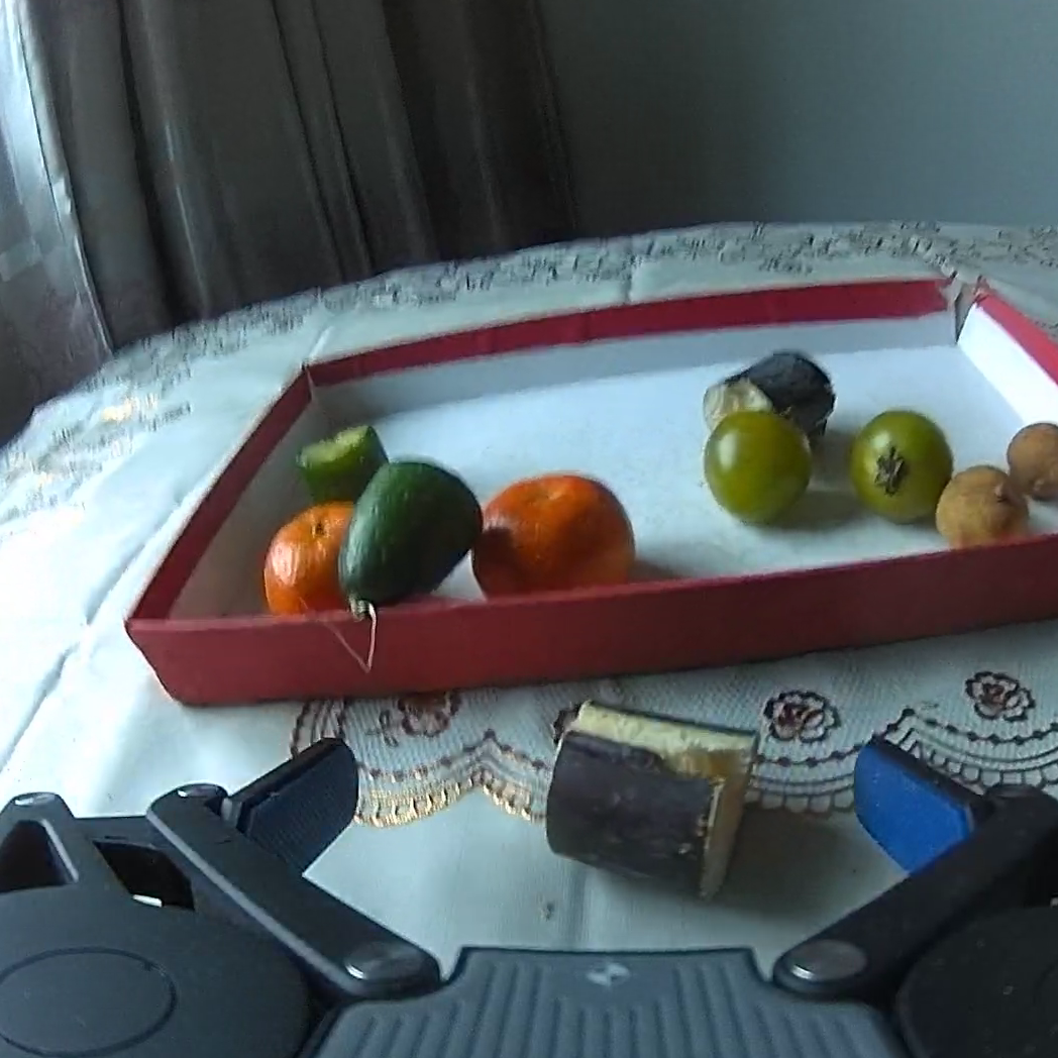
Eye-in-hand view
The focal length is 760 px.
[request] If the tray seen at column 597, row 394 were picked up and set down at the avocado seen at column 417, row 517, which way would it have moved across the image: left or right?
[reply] left
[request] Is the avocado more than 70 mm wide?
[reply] No
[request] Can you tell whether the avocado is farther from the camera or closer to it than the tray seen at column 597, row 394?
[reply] closer
